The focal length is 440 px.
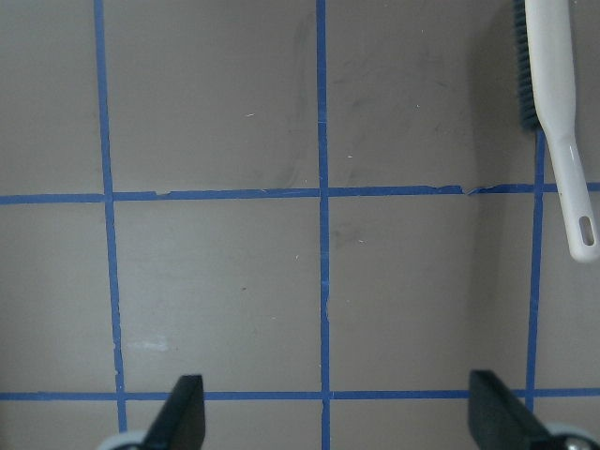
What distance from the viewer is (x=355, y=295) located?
499 millimetres

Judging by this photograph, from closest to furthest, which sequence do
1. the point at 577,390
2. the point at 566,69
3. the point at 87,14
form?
the point at 566,69, the point at 87,14, the point at 577,390

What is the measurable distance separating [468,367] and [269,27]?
44.2 cm

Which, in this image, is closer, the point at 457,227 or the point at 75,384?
the point at 457,227

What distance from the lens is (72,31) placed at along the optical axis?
474 millimetres

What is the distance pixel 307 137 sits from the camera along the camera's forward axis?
480mm

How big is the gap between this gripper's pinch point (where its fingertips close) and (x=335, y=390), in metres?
0.377

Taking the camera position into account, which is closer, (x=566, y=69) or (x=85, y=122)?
(x=566, y=69)

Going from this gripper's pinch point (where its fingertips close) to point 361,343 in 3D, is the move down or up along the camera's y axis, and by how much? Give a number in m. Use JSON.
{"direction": "down", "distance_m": 0.078}

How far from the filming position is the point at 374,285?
1.630 feet

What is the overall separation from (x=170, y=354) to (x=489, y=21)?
0.515m

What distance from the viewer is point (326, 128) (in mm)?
479

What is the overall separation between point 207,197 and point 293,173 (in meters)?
0.101

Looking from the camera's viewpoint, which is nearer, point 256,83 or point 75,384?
point 256,83

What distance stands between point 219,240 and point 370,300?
0.185 meters

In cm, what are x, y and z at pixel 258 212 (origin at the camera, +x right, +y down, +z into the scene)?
(-4.9, -1.6, 49.1)

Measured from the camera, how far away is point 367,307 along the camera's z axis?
50.0 cm

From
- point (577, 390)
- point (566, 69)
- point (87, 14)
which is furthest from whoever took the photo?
point (577, 390)

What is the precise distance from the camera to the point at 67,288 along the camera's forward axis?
1.660ft

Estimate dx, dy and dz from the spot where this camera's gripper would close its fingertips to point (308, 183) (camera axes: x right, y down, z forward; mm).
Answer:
(-4, -106, 325)

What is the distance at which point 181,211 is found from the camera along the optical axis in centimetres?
49.3

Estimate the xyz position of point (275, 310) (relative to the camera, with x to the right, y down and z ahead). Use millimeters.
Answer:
(-30, 97, 503)

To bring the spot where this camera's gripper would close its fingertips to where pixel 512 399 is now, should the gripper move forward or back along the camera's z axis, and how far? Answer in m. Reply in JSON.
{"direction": "back", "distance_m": 0.038}

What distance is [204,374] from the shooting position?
51.4 cm

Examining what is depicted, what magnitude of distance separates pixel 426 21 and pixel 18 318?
1.880 ft

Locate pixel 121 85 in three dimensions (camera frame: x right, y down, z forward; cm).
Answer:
(-19.8, -15.5, 47.9)

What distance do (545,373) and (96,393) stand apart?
530 mm
